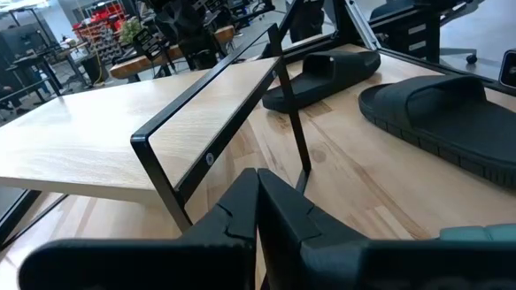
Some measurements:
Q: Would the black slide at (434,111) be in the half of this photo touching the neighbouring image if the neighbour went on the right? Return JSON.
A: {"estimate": "yes"}
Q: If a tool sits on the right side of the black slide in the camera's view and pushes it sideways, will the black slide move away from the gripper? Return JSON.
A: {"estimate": "no"}
